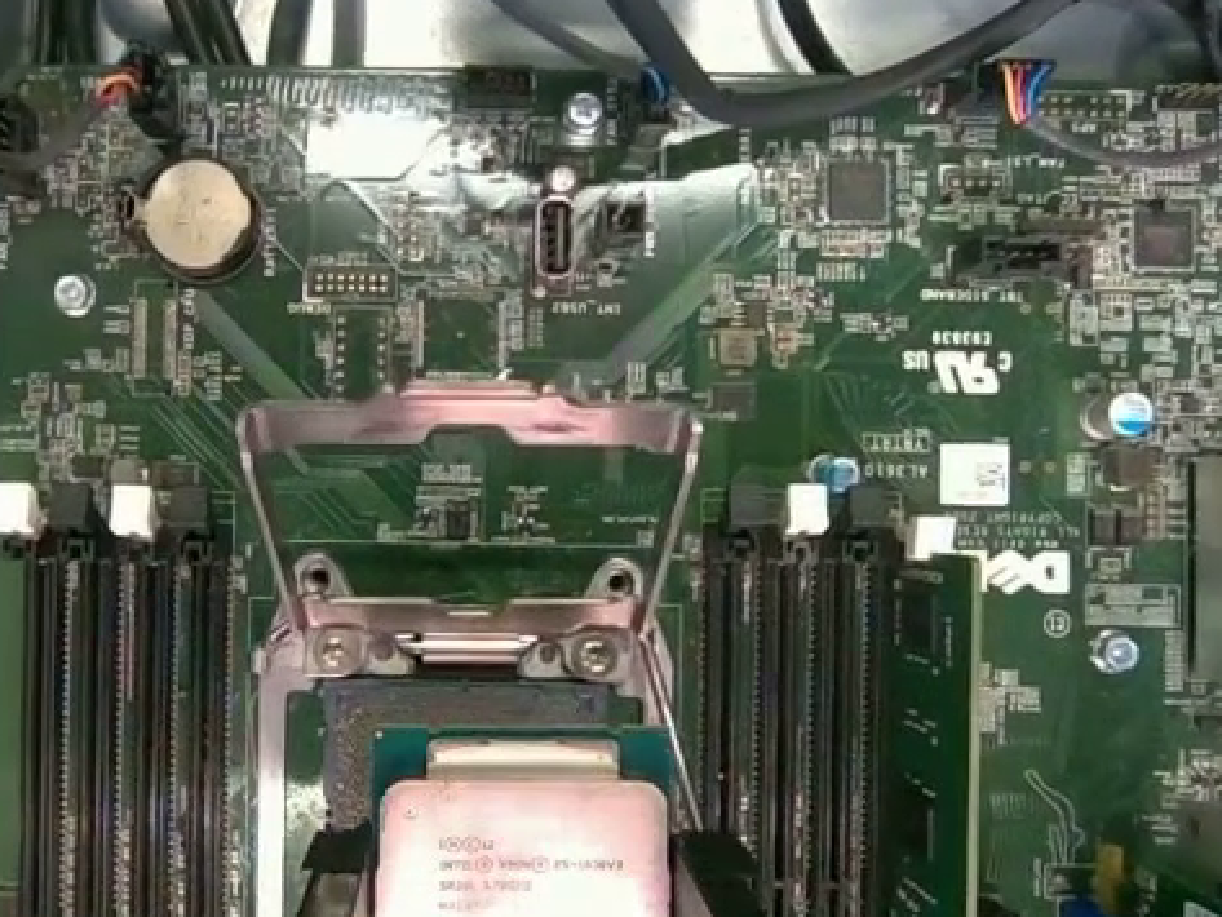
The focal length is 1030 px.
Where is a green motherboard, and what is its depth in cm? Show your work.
Location: (908, 311)
Edges: (1, 526), (1192, 526)
Span in the image = 1192 - 1 = 1191 px
True span ~ 21.7 cm
Depth = focal length * true span / span in the image = 1030 * 21.7 / 1191 = 18.8 cm
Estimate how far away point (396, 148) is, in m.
0.19
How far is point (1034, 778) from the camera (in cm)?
19.0
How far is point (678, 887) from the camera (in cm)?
13.9
